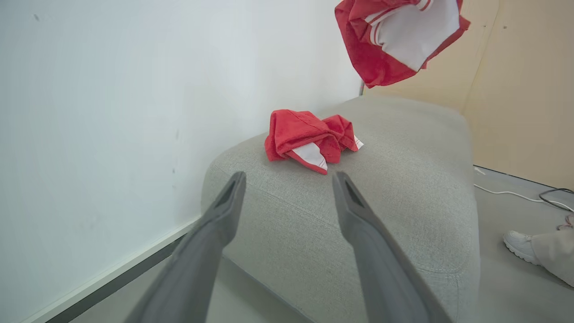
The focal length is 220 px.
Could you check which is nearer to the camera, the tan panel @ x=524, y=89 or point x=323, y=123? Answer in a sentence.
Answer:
From the camera's viewpoint, the closer of the tan panel @ x=524, y=89 and point x=323, y=123 is point x=323, y=123.
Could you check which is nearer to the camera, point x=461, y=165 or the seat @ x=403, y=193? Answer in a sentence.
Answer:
From the camera's viewpoint, the closer of point x=461, y=165 and the seat @ x=403, y=193 is the seat @ x=403, y=193.
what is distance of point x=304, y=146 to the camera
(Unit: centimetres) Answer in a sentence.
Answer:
From where the picture was taken, point x=304, y=146 is about 41.3cm away.
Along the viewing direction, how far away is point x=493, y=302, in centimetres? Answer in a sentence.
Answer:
In camera coordinates, point x=493, y=302 has a depth of 56.6cm.
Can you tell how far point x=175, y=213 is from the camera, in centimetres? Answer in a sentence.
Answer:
From where the picture was taken, point x=175, y=213 is about 61.3cm away.
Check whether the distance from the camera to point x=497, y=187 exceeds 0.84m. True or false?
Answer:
true
